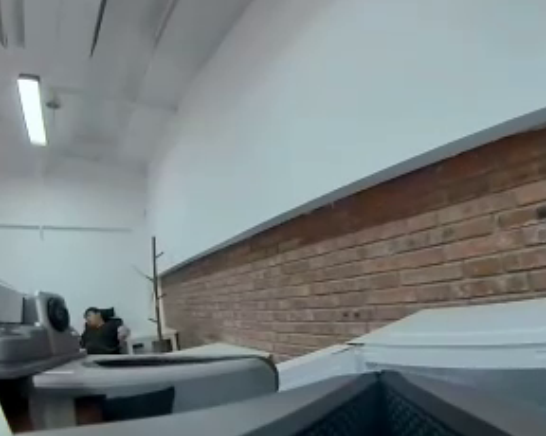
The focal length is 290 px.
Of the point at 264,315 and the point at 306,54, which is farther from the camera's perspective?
the point at 264,315

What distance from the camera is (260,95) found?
1.537 metres

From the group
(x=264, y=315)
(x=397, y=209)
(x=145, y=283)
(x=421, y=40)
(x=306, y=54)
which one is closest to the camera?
(x=421, y=40)

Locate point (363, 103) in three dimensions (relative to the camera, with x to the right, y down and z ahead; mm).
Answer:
(282, -395, 906)

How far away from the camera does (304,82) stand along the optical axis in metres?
1.210

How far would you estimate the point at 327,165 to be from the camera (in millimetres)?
1040

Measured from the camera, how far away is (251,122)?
159.6 centimetres

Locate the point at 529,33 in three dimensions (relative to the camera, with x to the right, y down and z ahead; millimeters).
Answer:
(573, -486, 440)

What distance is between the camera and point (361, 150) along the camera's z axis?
0.900 meters

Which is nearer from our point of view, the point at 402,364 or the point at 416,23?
the point at 402,364

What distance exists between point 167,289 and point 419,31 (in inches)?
147.21

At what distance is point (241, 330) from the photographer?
6.246ft

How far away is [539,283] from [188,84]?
3.216 meters

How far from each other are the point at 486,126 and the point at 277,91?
3.436 feet

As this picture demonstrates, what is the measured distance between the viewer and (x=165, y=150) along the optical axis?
344.8 centimetres

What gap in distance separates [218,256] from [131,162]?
3120 millimetres

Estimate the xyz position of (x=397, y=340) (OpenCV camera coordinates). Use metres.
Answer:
(0.175, 0.186, 0.377)

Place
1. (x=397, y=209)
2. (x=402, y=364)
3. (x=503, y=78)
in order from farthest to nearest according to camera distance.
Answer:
(x=397, y=209), (x=503, y=78), (x=402, y=364)

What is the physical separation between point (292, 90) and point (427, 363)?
1246 mm

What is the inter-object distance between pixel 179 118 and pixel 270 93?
6.243ft

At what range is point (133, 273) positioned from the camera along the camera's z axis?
4.233 m

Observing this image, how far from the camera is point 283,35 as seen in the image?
1.419 meters
